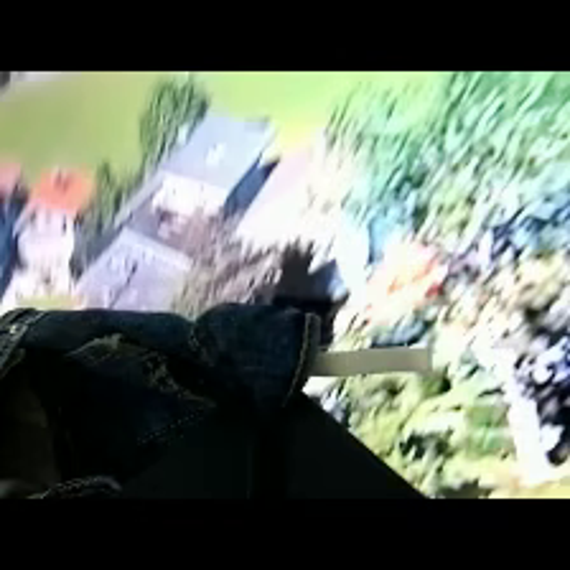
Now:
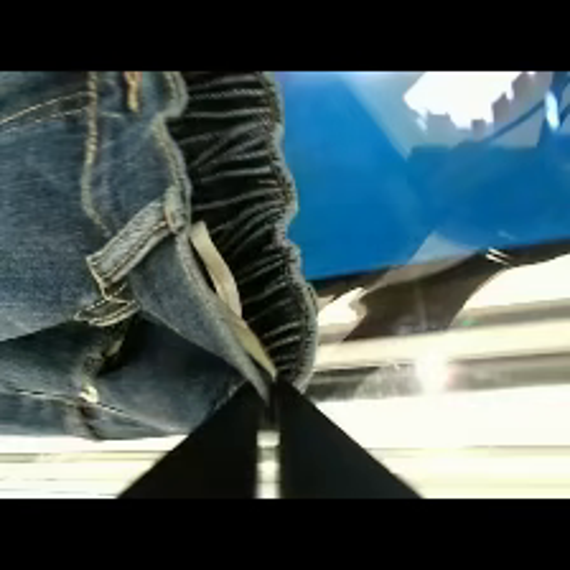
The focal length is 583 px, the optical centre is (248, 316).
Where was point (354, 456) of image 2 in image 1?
on the gripper
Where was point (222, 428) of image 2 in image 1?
on the gripper
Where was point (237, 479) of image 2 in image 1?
on the gripper
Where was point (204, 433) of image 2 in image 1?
on the gripper
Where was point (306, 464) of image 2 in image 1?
on the gripper
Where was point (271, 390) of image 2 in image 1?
on the gripper
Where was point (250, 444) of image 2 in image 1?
on the gripper
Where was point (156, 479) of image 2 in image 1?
on the gripper
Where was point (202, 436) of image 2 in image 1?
on the gripper
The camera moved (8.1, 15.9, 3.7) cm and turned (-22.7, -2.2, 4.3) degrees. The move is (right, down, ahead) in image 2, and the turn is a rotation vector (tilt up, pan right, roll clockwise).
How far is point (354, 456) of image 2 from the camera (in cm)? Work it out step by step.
Same point in image 1: it moves with the camera, so can't triangulate
Depth ≈ 11.7 cm
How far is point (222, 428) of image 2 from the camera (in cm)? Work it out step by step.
Same point in image 1: it moves with the camera, so can't triangulate
Depth ≈ 12.8 cm
